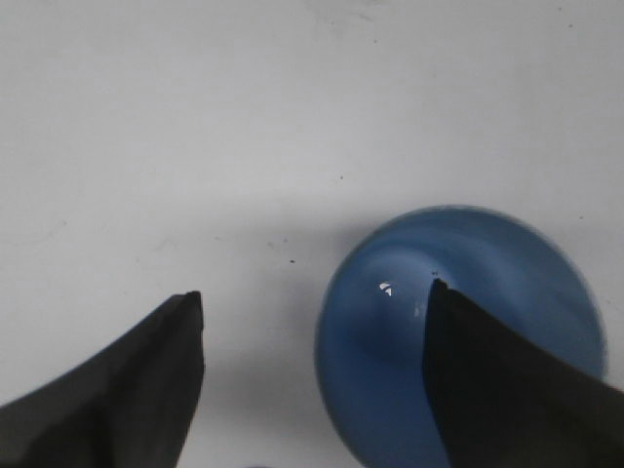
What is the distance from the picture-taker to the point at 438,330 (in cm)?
11.2

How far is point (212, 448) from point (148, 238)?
0.297 feet

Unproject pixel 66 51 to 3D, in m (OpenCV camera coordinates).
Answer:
(-0.107, -0.070, 0.209)

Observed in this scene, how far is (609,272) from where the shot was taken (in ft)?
0.683

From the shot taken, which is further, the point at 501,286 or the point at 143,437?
the point at 501,286

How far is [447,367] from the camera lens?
0.106m

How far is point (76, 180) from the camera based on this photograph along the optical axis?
205 millimetres

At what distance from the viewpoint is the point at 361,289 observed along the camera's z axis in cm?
20.1

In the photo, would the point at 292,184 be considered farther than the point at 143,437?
Yes

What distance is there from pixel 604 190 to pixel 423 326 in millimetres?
100

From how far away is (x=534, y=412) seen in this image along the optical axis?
0.244ft

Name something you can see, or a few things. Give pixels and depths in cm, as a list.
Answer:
- cup (390, 341): 20.0 cm

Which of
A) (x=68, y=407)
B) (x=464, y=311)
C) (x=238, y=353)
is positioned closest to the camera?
(x=68, y=407)

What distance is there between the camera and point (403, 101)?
212 millimetres

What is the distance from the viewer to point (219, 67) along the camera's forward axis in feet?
0.692

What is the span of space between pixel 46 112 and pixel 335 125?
125 mm

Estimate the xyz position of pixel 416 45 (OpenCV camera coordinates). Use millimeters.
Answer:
(46, -75, 215)

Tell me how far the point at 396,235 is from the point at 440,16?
0.101 metres
